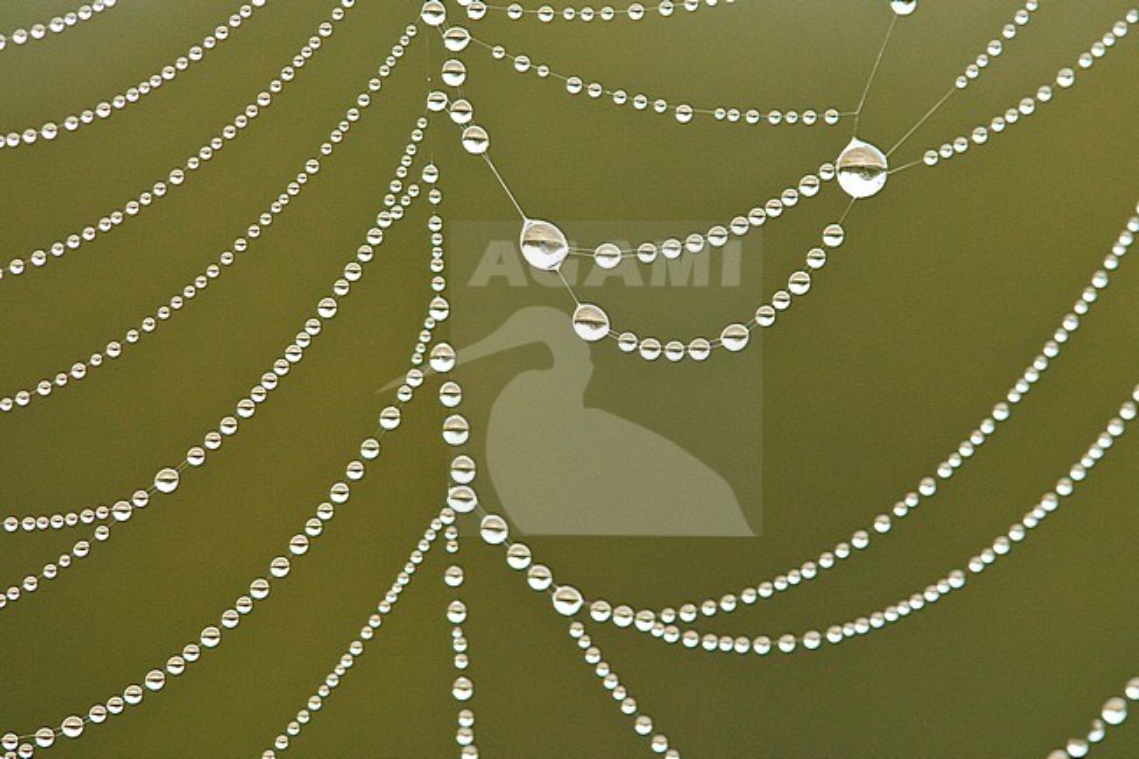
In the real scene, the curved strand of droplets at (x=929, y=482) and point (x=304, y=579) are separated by 2.3 cm, point to point.
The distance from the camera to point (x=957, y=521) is 5.4 cm.
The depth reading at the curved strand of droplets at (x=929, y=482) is 5.1 cm.
